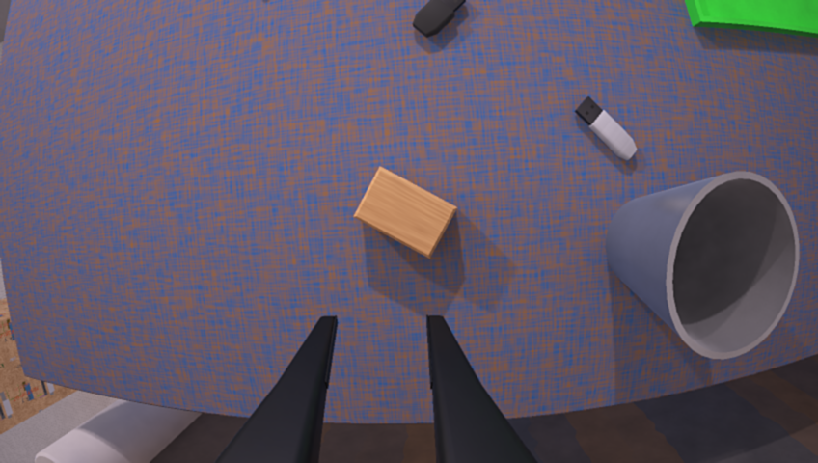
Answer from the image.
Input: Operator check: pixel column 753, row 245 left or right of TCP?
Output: right
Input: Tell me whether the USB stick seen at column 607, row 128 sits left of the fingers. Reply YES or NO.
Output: NO.
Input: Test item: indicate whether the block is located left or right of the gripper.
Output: right
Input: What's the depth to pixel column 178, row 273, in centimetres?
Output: 25.1
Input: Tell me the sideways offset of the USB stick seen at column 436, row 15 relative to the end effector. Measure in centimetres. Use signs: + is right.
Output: 2.8
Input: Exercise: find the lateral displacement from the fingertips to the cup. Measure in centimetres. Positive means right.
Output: 18.0
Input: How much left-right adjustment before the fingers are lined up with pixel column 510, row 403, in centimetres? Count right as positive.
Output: 7.5
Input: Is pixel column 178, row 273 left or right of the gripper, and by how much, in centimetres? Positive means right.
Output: -14.2
